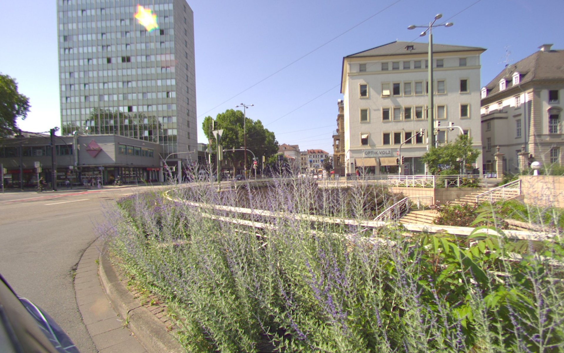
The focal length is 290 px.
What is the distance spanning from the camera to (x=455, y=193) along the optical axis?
21.1m

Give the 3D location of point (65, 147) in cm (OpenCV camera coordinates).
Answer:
(-3710, -478, 5126)

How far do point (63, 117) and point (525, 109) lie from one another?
3585 inches

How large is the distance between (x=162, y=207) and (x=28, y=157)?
205 ft

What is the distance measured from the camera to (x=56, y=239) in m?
7.45

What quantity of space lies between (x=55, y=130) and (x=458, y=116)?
53.8 m

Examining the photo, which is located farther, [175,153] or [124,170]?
[175,153]

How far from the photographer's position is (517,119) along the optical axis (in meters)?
46.7

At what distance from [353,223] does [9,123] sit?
5619cm

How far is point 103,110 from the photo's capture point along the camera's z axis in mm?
67740

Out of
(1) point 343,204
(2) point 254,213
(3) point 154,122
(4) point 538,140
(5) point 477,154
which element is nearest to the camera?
(2) point 254,213

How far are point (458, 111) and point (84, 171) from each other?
68062 mm

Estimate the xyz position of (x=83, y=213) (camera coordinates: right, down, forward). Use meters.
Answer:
(-8.36, 1.59, 12.61)

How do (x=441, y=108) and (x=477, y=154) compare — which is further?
(x=441, y=108)

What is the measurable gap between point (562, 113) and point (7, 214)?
61.9 metres

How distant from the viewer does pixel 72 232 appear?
328 inches

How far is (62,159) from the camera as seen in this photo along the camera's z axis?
51.0 metres

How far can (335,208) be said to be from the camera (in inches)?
937

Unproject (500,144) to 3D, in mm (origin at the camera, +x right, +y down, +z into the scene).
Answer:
(37020, -4960, 48776)

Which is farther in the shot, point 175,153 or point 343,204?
point 175,153

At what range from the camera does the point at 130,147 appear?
55.7 m

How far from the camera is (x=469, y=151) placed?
21.0 metres

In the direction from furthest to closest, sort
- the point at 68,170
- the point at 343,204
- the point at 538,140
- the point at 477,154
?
the point at 68,170, the point at 538,140, the point at 343,204, the point at 477,154
